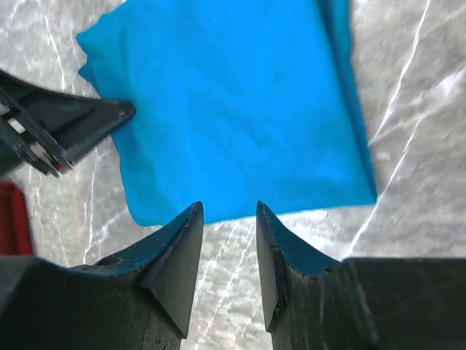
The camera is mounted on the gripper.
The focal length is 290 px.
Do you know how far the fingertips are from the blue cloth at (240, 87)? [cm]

Distance is 11.3 centimetres.

